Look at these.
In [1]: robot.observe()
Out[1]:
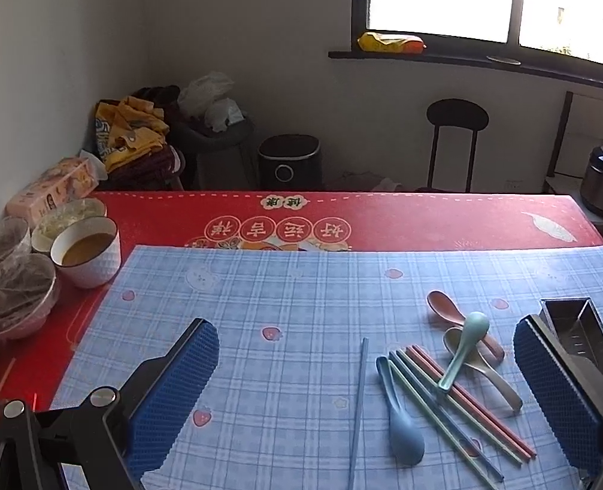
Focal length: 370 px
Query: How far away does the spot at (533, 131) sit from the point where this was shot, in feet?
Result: 4.3 ft.
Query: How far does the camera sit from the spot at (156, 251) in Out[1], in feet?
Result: 2.3 ft.
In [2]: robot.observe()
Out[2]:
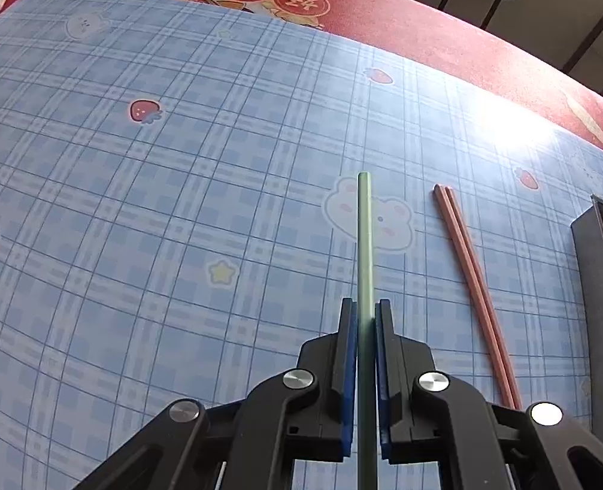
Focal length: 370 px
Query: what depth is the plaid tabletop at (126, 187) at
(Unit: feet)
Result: 0.7 ft.
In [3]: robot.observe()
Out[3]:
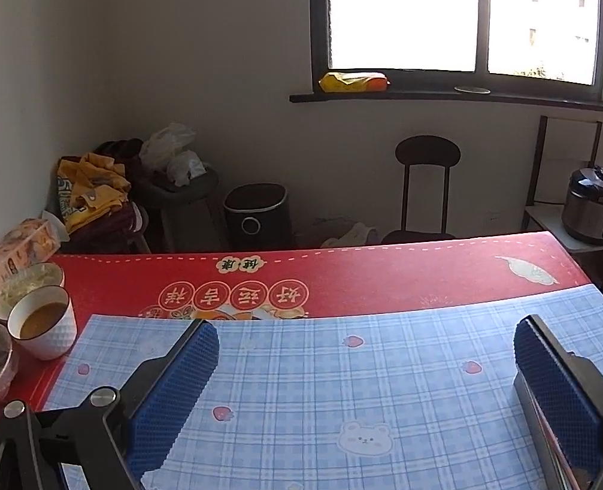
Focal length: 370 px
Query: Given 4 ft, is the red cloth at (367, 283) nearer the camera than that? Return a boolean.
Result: True
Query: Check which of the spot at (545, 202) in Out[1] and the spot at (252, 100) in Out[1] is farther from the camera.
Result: The spot at (252, 100) in Out[1].
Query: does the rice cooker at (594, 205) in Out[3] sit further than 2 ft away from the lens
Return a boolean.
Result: True
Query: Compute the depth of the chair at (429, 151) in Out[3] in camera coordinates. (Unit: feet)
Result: 4.2 ft.
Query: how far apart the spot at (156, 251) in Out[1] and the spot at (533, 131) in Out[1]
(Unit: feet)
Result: 5.0 ft.
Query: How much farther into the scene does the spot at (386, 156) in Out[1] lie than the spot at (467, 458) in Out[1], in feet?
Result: 3.7 ft.
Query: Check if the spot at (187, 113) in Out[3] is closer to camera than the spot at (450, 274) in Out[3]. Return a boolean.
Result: False
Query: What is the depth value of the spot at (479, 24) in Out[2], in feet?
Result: 3.3 ft.
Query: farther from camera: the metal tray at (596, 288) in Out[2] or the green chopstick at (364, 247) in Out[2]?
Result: The metal tray.
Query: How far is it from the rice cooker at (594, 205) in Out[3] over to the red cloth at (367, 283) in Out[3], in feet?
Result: 3.4 ft.
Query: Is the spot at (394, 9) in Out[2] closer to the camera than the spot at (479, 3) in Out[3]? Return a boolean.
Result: True
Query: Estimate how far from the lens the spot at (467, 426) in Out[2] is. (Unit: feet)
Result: 0.2 ft.
